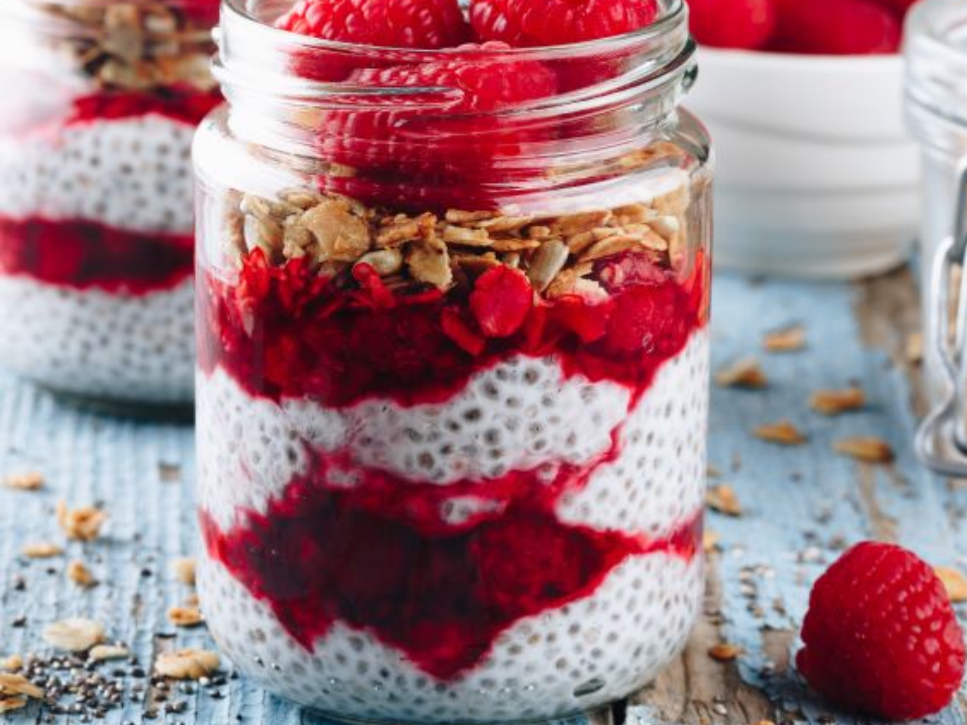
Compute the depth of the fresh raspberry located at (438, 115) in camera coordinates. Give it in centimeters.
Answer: 37cm, roughly.
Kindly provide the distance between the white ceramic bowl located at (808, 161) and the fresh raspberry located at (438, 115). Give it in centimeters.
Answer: Just about 19cm.
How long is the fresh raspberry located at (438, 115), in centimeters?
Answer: Maybe 3cm.
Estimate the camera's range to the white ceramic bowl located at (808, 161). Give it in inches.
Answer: Somewhere near 22in.
